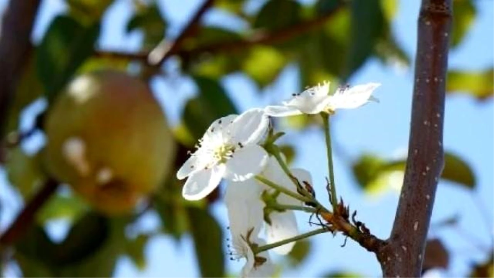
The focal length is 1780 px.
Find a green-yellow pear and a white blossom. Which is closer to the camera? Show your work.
Green-yellow pear: pixel (108, 139), depth ≈ 85.4 cm
White blossom: pixel (323, 100), depth ≈ 50.5 cm
Comparison: 50.5 < 85.4
Answer: white blossom
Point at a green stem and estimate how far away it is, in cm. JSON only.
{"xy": [329, 160], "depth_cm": 49.0}
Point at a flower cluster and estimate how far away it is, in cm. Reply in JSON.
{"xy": [257, 165], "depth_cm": 49.1}
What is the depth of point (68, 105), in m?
0.859
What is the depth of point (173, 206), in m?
1.008
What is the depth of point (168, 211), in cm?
100.7
